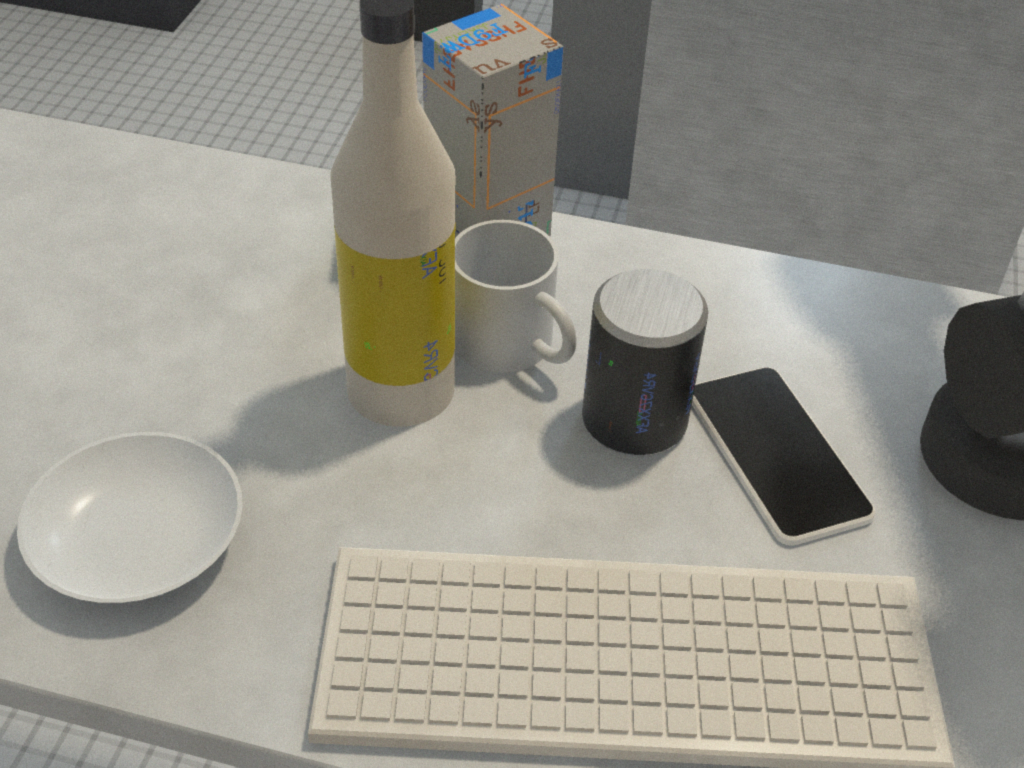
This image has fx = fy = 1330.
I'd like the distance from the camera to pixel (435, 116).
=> Close to 0.939 metres.
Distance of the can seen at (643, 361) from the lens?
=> Approximately 0.838 metres.
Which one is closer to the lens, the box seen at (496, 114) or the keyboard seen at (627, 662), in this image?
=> The keyboard is in front.
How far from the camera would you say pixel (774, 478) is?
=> Around 0.885 metres.
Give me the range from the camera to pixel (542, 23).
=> Maybe 3.116 metres.
